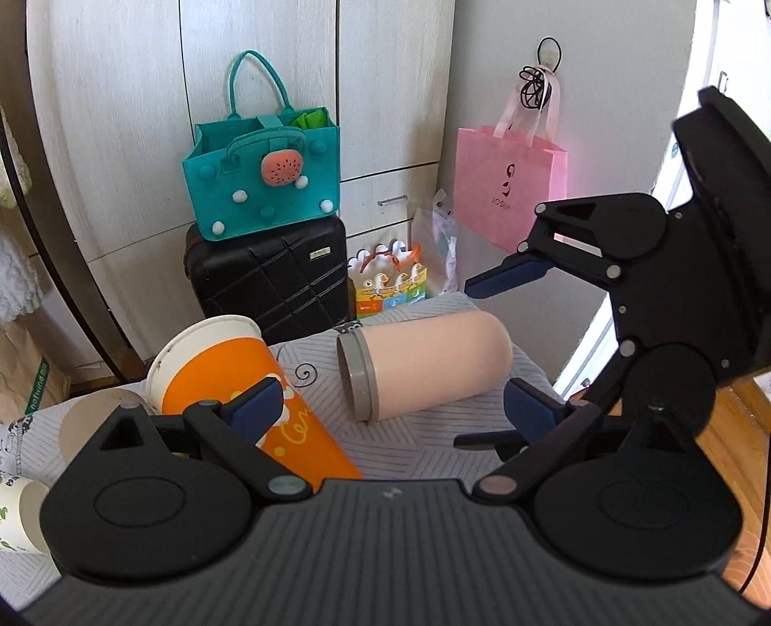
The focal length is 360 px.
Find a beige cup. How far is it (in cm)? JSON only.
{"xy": [400, 368], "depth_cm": 21.1}
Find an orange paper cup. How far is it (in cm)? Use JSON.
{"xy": [215, 359], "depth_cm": 17.7}
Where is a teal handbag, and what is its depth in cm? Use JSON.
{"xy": [263, 172], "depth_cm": 56.8}
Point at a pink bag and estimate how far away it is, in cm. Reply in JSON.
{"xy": [512, 170], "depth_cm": 72.1}
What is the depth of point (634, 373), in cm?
11.6
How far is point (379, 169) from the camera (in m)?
0.95
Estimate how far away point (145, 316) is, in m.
0.80
